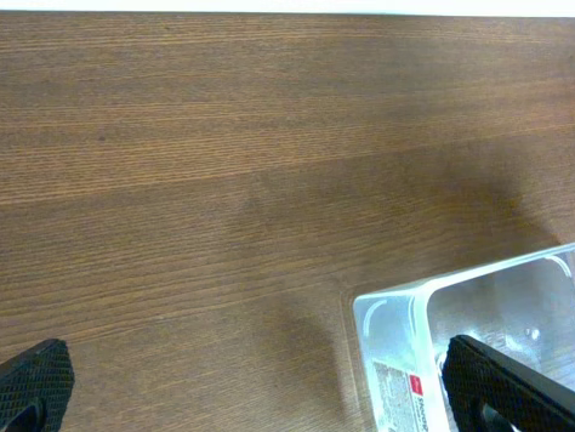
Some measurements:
Query: would 10 centimeters of forward travel leave the gripper short of the container near (502,328)
Result: Yes
Query: I'm aiming for the container near (502,328): left or right from here?
Result: Right
